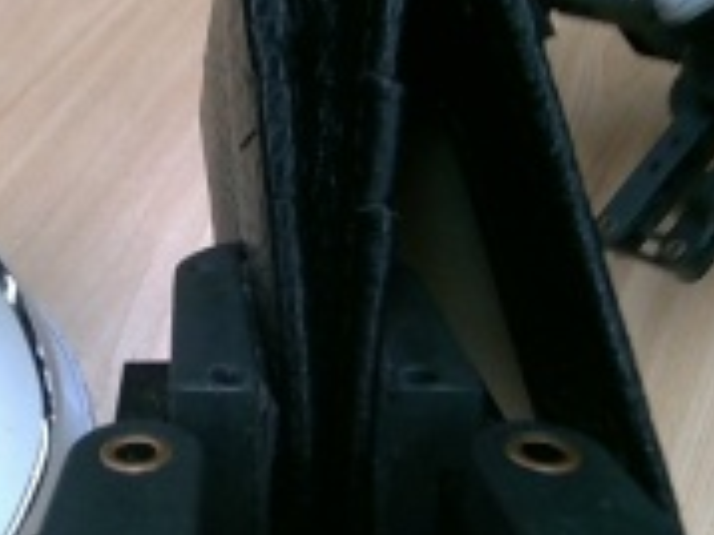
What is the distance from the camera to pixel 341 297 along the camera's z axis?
86 mm

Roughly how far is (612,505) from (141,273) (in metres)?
0.28

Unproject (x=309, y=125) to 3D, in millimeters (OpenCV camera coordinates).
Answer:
(-5, -14, 88)

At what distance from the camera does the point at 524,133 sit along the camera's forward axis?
0.314ft

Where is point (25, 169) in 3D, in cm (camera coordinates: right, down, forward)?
(-13.5, -4.0, 33.6)

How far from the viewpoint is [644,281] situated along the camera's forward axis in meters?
0.36

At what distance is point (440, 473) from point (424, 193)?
50mm

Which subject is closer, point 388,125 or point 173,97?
point 388,125

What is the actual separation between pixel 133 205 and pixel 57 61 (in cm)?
7.9

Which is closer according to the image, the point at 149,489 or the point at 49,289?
the point at 149,489

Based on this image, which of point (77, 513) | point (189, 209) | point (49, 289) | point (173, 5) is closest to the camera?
point (77, 513)

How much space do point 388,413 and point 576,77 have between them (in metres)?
0.35

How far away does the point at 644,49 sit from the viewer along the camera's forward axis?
0.34 meters

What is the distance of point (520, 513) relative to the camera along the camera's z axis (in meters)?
0.07

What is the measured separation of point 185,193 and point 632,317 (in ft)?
0.59

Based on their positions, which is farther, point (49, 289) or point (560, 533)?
point (49, 289)

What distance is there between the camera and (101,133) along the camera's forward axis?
35.0cm

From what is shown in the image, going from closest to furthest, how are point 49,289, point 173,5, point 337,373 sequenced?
1. point 337,373
2. point 49,289
3. point 173,5

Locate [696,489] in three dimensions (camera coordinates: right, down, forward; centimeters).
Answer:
(11.8, 7.9, 33.3)

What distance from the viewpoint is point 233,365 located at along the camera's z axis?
8.1 cm

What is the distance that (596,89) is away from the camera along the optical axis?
15.88 inches

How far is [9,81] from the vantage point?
352 mm
